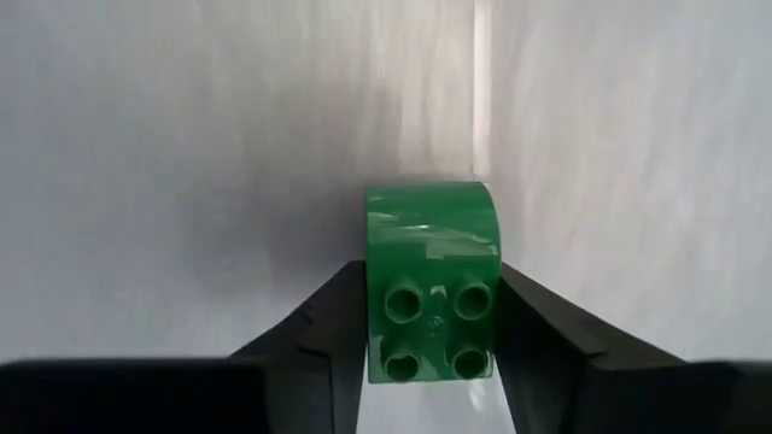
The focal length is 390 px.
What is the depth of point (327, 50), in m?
0.10
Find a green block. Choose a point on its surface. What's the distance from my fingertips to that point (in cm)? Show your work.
Where the fingertips would meet: pixel (423, 282), depth ≈ 10.9 cm
Green block: pixel (432, 224), depth ≈ 9.0 cm
Ahead = object depth - fingertip depth = 9.0 - 10.9 = -1.9 cm
Right of the fingertips ≈ 0.0 cm
Down from the fingertips ≈ -1.6 cm
Distance = √(ahead² + right² + down²) = √((-1.9)² + 0.0² + (-1.6)²) = 2.5 cm
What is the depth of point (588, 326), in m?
0.07
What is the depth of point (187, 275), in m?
0.11
